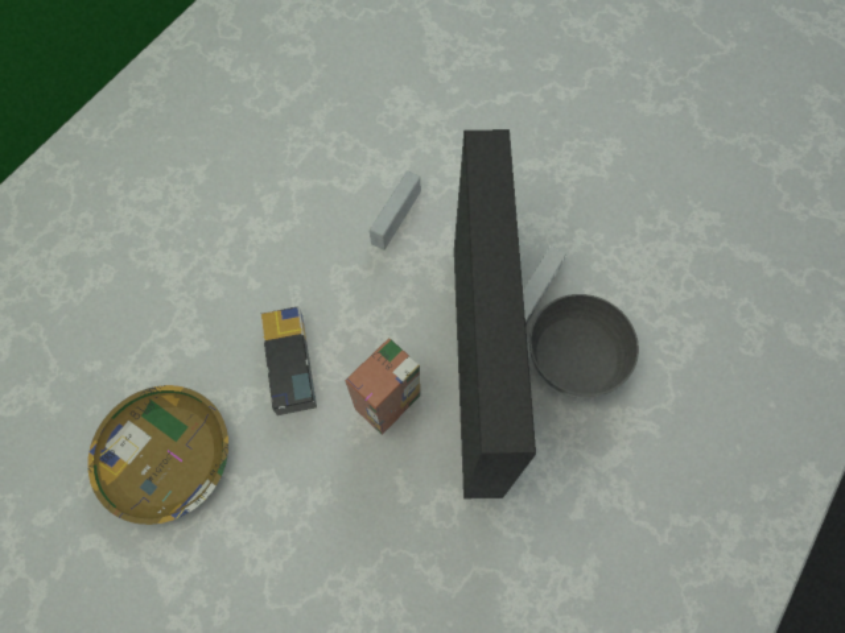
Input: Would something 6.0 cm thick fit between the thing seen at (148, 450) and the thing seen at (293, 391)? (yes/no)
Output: No.
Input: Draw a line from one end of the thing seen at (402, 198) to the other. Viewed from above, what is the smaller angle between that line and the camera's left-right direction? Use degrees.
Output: Around 62°.
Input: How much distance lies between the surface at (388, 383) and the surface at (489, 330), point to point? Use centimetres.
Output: Around 8.9 cm.
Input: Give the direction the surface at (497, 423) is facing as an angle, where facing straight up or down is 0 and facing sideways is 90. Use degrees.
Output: Around 0°.
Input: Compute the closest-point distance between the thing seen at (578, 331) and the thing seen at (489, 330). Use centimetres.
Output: Around 2.0 cm.
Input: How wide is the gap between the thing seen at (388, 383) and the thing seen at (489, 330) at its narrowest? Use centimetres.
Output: Around 2.6 cm.
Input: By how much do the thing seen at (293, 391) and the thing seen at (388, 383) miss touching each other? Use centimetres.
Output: Around 2.5 cm.
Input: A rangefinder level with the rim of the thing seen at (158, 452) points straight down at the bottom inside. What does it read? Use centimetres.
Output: Around 1.0 cm.
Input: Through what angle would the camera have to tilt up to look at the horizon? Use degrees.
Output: Around 67°.
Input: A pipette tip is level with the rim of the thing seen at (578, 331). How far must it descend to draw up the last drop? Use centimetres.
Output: Around 2.3 cm.
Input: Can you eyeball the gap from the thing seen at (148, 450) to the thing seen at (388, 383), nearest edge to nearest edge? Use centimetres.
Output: Around 8.0 cm.
